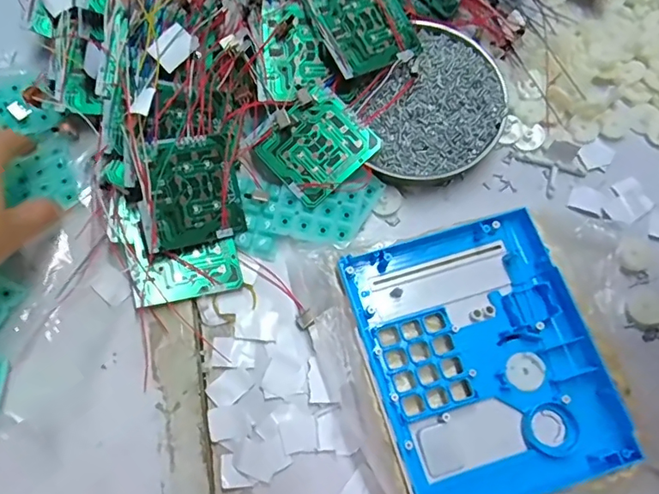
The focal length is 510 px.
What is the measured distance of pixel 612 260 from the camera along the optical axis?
14.82 inches

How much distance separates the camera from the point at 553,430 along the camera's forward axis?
318 mm

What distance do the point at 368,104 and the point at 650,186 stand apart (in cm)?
22.3

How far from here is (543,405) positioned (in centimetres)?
32.1

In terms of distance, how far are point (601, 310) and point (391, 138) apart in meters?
0.19

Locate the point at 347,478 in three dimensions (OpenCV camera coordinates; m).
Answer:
(0.011, 0.148, 0.329)

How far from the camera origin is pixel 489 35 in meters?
0.43

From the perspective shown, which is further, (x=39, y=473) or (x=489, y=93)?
(x=489, y=93)

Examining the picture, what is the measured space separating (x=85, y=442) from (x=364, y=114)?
301 millimetres

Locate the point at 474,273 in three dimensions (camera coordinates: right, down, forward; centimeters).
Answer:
(9.6, 1.7, 34.8)

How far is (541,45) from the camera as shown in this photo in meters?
0.42

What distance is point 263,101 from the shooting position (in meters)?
0.37

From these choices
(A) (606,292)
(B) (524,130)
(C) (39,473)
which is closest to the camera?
(C) (39,473)

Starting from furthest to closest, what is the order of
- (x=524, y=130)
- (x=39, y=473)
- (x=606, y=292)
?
(x=524, y=130), (x=606, y=292), (x=39, y=473)

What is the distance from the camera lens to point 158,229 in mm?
332

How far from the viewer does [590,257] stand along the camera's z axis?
0.37 metres

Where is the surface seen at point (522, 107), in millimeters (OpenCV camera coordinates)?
(152, -110, 416)

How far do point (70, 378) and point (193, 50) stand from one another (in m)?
0.23

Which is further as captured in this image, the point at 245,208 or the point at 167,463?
the point at 245,208

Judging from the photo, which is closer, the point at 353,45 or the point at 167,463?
the point at 167,463

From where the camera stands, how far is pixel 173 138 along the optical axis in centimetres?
34.0

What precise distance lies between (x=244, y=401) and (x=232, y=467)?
0.04 metres

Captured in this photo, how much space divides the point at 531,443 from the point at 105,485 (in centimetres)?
26.1
